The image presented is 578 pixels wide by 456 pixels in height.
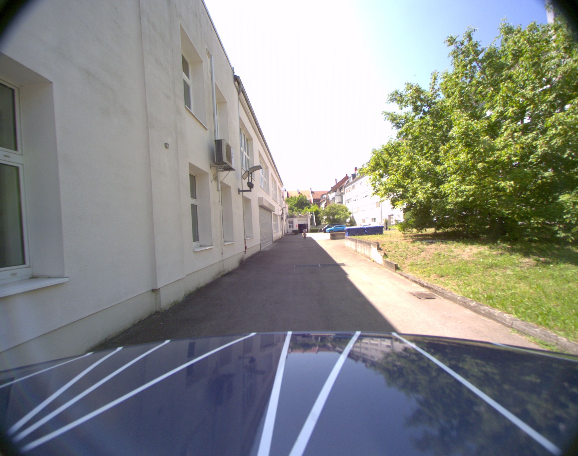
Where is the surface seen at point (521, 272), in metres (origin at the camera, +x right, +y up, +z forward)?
(5.79, -1.06, 5.07)

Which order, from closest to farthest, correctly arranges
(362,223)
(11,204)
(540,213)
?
(11,204) → (540,213) → (362,223)

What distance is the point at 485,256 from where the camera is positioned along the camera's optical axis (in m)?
6.37

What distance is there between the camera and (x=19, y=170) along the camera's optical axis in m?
2.30

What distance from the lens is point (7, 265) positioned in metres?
2.40

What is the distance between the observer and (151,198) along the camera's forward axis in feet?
12.3

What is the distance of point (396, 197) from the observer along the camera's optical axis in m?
8.66

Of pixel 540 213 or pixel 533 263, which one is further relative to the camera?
pixel 540 213

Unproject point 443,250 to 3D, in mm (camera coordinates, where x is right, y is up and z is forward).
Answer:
(5743, -741, 7608)

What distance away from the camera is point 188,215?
5.23 m

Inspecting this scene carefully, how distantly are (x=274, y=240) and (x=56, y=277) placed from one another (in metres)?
19.6

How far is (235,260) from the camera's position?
27.9ft

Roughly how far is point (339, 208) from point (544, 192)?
1981 inches

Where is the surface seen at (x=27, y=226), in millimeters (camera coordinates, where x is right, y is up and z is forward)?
(-2975, 42, 2296)

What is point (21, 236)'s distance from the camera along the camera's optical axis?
89.8 inches

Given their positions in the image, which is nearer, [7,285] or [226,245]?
[7,285]

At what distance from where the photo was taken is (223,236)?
26.9 feet

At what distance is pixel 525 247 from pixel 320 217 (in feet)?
165

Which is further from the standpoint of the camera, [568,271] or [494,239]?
[494,239]

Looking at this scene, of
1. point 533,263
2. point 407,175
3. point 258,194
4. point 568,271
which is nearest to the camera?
point 568,271

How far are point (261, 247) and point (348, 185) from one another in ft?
164

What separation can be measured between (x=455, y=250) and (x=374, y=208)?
37966mm

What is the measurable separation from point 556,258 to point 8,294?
10832 millimetres
